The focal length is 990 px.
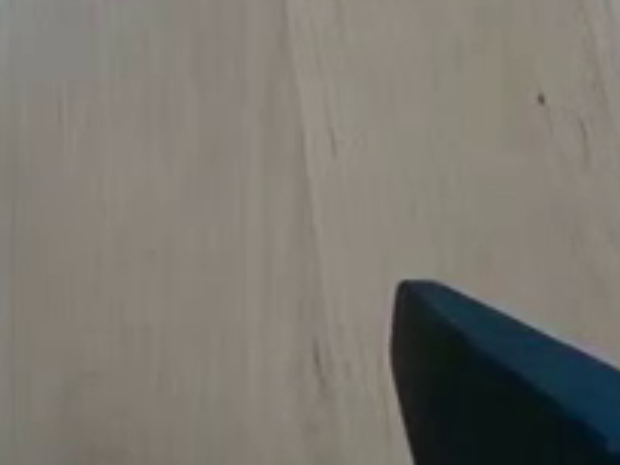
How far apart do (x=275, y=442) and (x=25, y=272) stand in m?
0.045

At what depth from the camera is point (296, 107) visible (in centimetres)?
16.0

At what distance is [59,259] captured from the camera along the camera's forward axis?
0.150 m

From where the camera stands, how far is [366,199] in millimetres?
157

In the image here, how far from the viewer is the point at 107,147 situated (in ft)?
0.511

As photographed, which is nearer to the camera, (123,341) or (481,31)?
(123,341)

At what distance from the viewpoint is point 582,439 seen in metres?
0.079

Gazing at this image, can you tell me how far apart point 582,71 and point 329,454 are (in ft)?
0.237

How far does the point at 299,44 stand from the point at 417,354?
74 mm

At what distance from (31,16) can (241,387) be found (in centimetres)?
7.2

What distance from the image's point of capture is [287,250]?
15.3 centimetres

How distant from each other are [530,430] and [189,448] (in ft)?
0.228

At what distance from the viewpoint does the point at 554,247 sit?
15.7cm

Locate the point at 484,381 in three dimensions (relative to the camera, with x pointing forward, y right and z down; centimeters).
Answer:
(9.1, 1.4, 1.3)

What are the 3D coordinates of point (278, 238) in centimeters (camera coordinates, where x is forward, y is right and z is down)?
(15.4, -0.6, 0.1)

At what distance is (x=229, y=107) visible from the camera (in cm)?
15.9

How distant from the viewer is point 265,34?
6.46 inches

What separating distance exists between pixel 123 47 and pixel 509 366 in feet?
0.316

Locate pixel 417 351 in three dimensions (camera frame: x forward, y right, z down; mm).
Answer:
(105, 10, 12)
